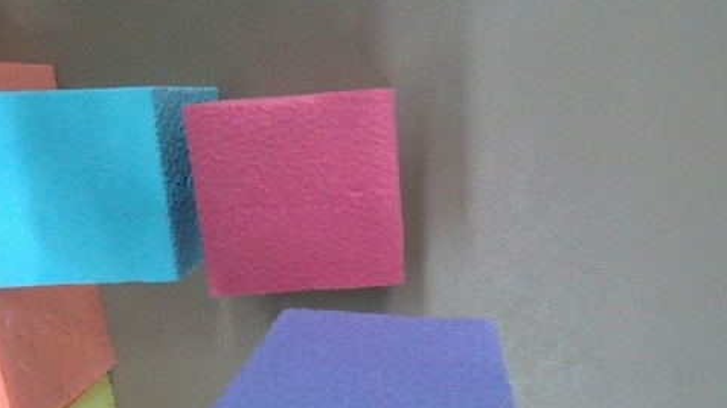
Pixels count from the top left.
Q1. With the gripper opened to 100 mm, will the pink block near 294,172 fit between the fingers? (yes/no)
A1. yes

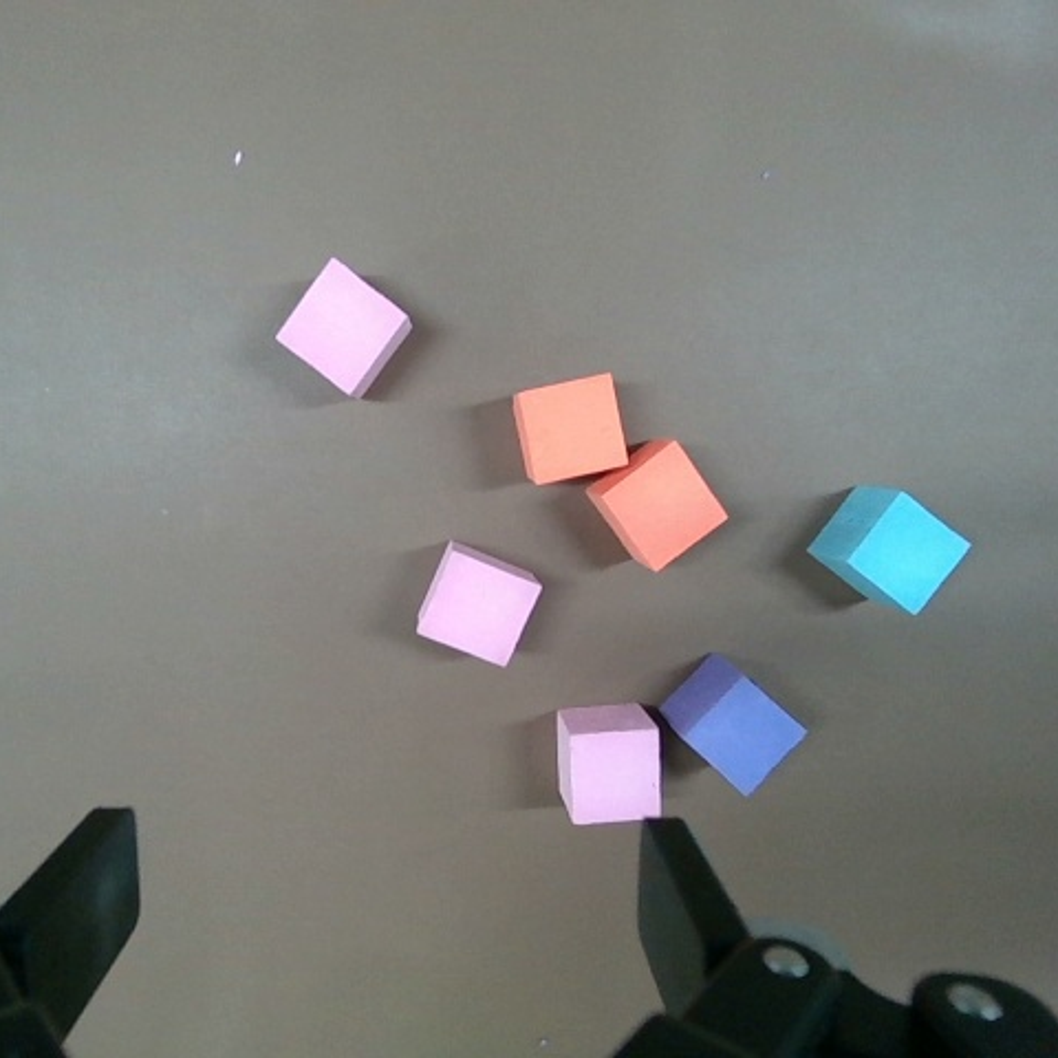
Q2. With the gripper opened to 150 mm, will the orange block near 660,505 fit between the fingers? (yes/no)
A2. yes

